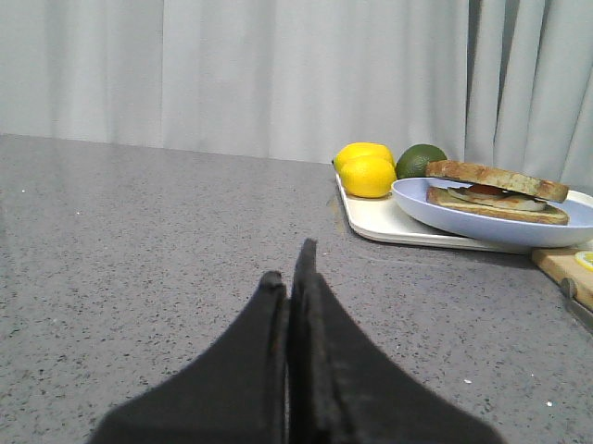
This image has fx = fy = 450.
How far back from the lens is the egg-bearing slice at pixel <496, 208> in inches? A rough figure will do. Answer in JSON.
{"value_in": 19}

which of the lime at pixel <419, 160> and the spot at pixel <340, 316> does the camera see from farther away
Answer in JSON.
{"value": "lime at pixel <419, 160>"}

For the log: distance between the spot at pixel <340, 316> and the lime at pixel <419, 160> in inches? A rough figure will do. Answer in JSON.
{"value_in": 23}

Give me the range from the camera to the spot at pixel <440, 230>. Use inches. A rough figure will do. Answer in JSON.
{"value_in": 20}

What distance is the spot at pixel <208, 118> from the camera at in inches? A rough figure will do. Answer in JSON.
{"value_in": 30}

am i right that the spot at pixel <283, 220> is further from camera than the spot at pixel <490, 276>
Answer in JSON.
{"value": true}

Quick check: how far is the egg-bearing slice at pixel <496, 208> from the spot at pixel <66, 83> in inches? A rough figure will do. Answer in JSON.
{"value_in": 27}

